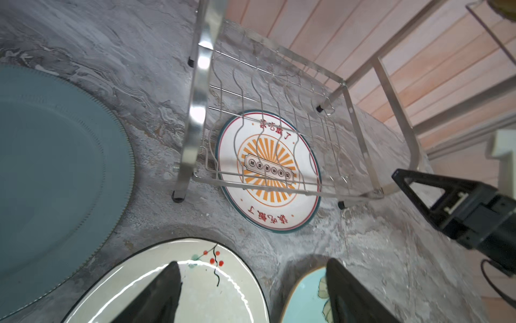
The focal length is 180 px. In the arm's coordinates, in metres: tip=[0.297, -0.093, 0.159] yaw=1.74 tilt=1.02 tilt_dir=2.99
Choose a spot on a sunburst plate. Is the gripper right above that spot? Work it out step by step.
Sunburst plate: at (268, 169)
Spot straight below the gripper: (198, 266)
Error right in the picture ≈ 0.100 m
Error up in the picture ≈ 0.136 m
Picture right, in the arm's axes = (cos(yaw), sin(yaw)) = (cos(1.74), sin(1.74)) = (-0.168, 0.986)
Picture up, in the arm's axes = (-sin(yaw), cos(yaw)) = (-0.986, -0.168)
Move = error right * picture right + error up * picture up = 0.100 * (-0.168, 0.986) + 0.136 * (-0.986, -0.168) = (-0.151, 0.076) m
Target = tip + move = (0.297, -0.093) + (-0.151, 0.076) = (0.146, -0.017) m
Length of the move = sqrt((-0.151)^2 + 0.076^2) = 0.169 m
Lined up (within 0.02 m)? 0.169 >= 0.02, so no
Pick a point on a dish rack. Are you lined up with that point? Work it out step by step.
Dish rack: at (195, 111)
Spot straight below the gripper: (198, 266)
Error right in the picture ≈ -0.041 m
Error up in the picture ≈ 0.091 m
Picture right, in the arm's axes = (cos(yaw), sin(yaw)) = (cos(1.74), sin(1.74)) = (-0.168, 0.986)
Picture up, in the arm's axes = (-sin(yaw), cos(yaw)) = (-0.986, -0.168)
Move = error right * picture right + error up * picture up = -0.041 * (-0.168, 0.986) + 0.091 * (-0.986, -0.168) = (-0.083, -0.056) m
Target = tip + move = (0.297, -0.093) + (-0.083, -0.056) = (0.214, -0.149) m
Length of the move = sqrt((-0.083)^2 + (-0.056)^2) = 0.100 m
Lined up (within 0.02 m)? 0.100 >= 0.02, so no
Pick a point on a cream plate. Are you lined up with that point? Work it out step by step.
Cream plate: at (195, 279)
Spot straight below the gripper: (198, 266)
Error right in the picture ≈ -0.002 m
Error up in the picture ≈ -0.012 m
Picture right, in the arm's axes = (cos(yaw), sin(yaw)) = (cos(1.74), sin(1.74)) = (-0.168, 0.986)
Picture up, in the arm's axes = (-sin(yaw), cos(yaw)) = (-0.986, -0.168)
Move = error right * picture right + error up * picture up = -0.002 * (-0.168, 0.986) + (-0.012) * (-0.986, -0.168) = (0.012, 0.000) m
Target = tip + move = (0.297, -0.093) + (0.012, 0.000) = (0.309, -0.093) m
Length of the move = sqrt(0.012^2 + 0.000^2) = 0.012 m
Lined up (within 0.02 m)? 0.012 < 0.02, so yes
